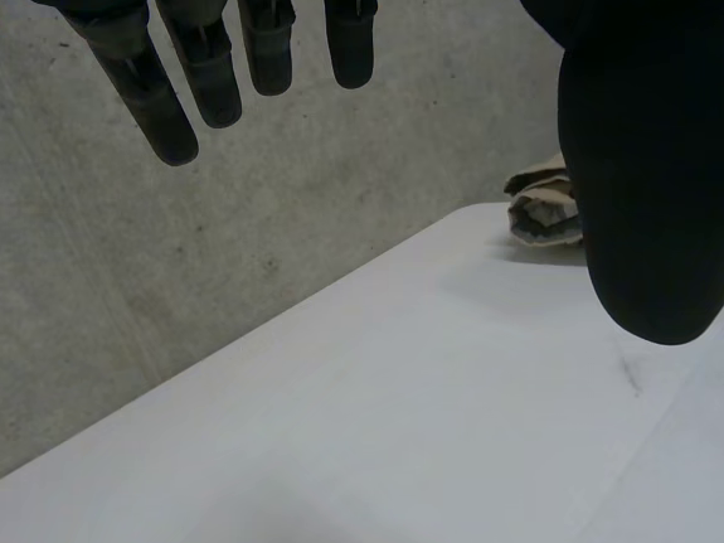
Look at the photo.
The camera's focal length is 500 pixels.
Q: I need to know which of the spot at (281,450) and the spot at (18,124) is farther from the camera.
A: the spot at (18,124)
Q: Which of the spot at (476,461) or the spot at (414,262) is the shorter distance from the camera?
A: the spot at (476,461)
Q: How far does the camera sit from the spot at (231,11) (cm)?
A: 67.9 cm
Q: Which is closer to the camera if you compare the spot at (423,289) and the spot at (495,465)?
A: the spot at (495,465)
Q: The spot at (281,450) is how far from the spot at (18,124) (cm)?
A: 46.3 cm
